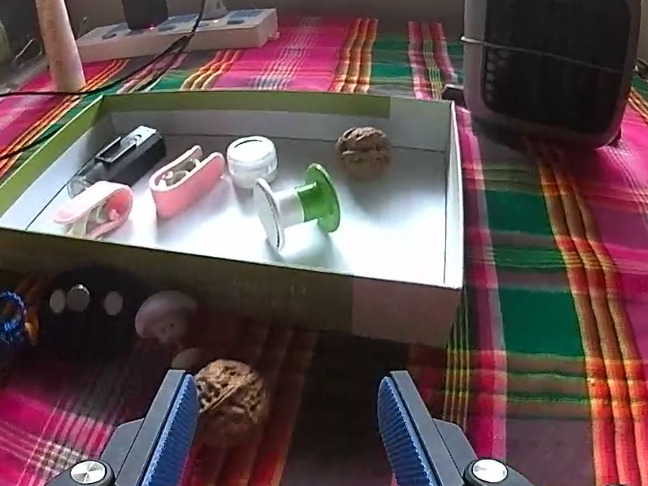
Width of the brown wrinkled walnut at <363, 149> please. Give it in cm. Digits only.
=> 3.0
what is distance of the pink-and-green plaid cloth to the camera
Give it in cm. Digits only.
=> 16.2
